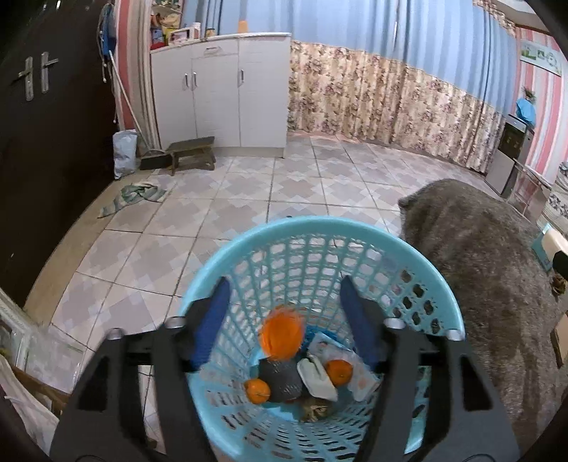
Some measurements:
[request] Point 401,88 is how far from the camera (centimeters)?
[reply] Roughly 160.9 cm.
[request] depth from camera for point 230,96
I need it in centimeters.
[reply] Looks like 126.3 cm.
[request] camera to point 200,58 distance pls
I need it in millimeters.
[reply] That's 1051 mm.
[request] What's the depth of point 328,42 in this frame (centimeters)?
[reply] Depth: 141.2 cm.
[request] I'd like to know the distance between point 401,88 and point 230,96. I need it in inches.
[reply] I'd say 63.8 in.
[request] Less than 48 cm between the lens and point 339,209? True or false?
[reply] false
